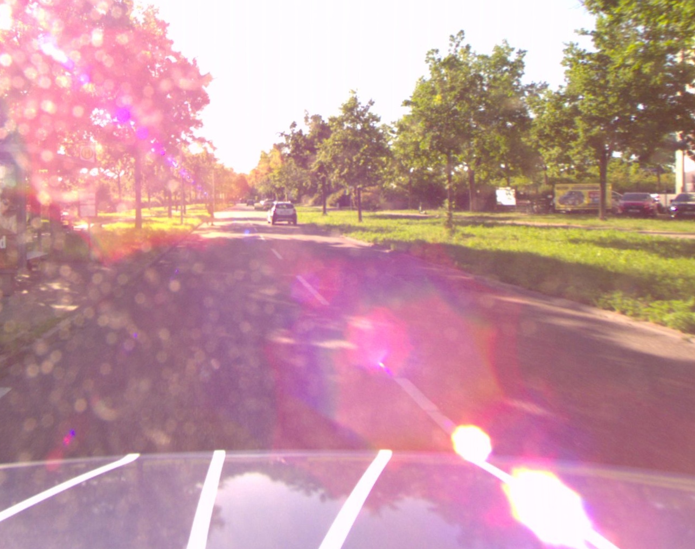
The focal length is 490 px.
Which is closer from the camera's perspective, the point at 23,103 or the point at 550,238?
the point at 23,103

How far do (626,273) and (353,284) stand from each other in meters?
5.46

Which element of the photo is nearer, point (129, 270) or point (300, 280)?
point (300, 280)

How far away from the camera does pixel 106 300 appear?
791 centimetres

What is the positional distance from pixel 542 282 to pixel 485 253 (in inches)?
155

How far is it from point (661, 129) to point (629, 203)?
9.97 metres

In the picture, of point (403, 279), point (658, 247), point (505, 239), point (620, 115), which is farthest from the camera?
point (620, 115)

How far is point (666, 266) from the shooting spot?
42.5 ft

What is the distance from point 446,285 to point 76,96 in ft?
33.3

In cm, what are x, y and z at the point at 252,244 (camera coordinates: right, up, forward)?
(-368, 108, 1812)

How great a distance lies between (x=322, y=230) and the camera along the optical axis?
26.5m

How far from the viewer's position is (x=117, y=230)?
2214cm

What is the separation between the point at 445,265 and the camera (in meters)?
13.0

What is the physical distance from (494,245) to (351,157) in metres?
13.6

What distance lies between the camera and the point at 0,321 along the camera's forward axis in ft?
20.2

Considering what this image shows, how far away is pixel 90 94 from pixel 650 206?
32.0 metres

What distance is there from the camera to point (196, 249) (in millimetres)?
17026

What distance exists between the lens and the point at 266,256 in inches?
570

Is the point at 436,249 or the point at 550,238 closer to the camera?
the point at 436,249

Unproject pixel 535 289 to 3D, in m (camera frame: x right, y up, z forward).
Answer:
(3.08, -0.17, 9.90)

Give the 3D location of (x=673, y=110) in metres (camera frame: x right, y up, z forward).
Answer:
(14.35, 7.81, 26.49)

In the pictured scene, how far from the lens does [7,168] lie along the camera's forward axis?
6.58 meters

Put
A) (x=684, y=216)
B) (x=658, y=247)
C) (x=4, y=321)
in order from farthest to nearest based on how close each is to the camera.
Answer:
1. (x=684, y=216)
2. (x=658, y=247)
3. (x=4, y=321)
